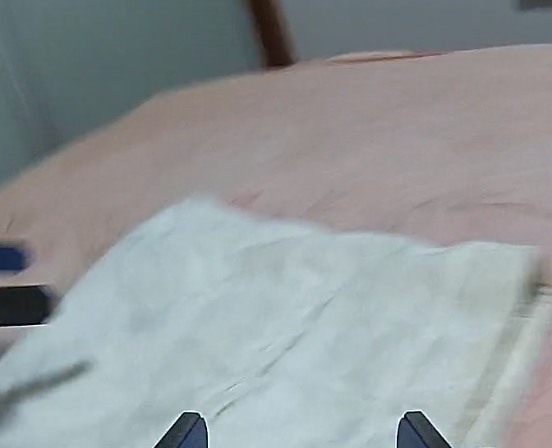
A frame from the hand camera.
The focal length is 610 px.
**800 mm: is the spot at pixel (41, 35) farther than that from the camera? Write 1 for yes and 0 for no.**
1

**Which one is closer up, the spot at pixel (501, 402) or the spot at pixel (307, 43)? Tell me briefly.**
Going with the spot at pixel (501, 402).

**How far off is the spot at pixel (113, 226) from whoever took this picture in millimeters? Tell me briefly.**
535 mm or so.

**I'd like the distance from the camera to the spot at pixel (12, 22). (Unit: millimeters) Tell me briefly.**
About 1140 mm from the camera.

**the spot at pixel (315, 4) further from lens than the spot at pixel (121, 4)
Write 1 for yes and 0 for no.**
1

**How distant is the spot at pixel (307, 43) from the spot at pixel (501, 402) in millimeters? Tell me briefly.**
Roughly 1596 mm.

